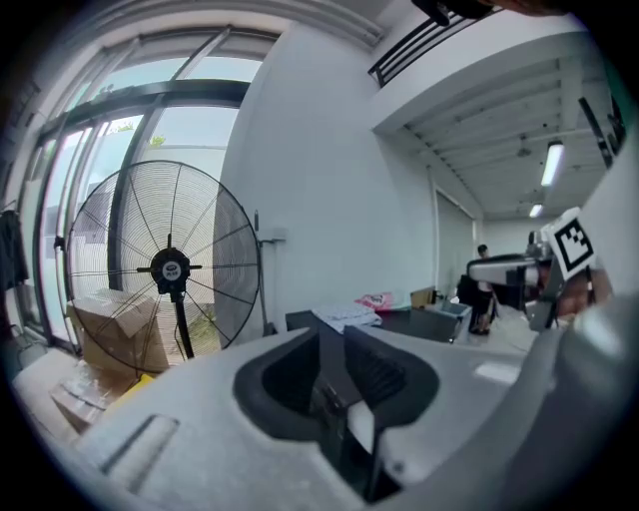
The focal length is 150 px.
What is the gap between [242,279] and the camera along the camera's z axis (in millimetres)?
686

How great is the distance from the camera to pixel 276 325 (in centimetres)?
84.0

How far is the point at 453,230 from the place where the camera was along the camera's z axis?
7.589 feet

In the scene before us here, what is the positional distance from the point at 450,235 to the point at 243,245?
3.07 metres

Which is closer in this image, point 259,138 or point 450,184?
point 259,138

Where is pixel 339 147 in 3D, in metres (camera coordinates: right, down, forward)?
(0.121, -0.835, 1.042)

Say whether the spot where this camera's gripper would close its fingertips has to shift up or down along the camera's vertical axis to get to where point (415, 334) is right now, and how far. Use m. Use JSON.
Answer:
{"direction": "down", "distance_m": 0.226}

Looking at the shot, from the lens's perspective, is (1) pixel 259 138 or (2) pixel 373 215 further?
(2) pixel 373 215

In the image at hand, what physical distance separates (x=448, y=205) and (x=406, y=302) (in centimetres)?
268.8

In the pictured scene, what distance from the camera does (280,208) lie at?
858mm

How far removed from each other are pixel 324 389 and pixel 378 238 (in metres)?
1.13

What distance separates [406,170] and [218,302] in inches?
80.30

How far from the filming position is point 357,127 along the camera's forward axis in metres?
1.13

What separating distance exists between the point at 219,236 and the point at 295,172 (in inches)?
23.62

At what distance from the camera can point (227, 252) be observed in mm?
654

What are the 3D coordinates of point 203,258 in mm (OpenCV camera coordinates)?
(-538, 27, 562)

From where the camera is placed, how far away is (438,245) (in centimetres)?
172.6

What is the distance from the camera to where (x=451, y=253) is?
2.24 metres

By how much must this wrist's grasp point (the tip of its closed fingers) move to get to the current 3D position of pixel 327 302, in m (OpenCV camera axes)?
(0.016, 0.291, 0.893)

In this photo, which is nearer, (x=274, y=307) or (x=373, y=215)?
(x=274, y=307)

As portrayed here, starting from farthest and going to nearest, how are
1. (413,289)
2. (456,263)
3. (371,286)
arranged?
(456,263) > (413,289) > (371,286)

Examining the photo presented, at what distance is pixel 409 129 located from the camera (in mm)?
1343

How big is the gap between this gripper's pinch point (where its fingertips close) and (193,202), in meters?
0.71

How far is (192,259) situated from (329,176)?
0.96 m

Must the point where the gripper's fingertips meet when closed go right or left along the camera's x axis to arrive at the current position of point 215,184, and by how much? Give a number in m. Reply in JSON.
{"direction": "left", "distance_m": 0.474}

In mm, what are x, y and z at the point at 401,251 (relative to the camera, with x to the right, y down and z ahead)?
(750, -18, 1368)

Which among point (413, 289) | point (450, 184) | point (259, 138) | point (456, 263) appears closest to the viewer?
point (259, 138)
